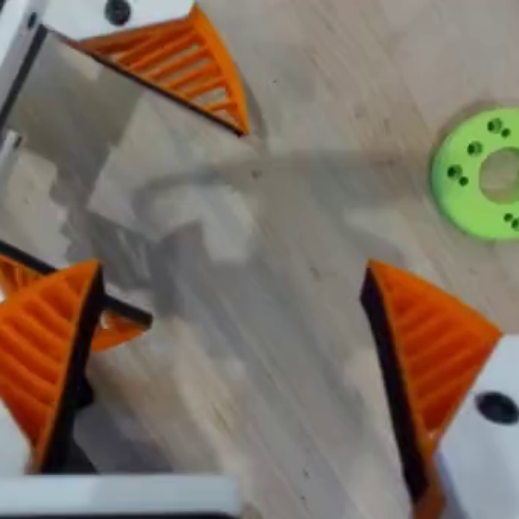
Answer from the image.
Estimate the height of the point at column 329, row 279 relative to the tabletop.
0 millimeters

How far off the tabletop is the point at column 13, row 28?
194 millimeters

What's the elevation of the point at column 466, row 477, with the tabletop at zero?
335 millimeters

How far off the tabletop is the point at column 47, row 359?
309 millimeters

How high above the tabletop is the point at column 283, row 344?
0 millimeters

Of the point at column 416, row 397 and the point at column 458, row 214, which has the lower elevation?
the point at column 458, row 214

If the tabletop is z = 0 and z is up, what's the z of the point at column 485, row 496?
338 millimeters

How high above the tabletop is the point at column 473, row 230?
20 millimeters

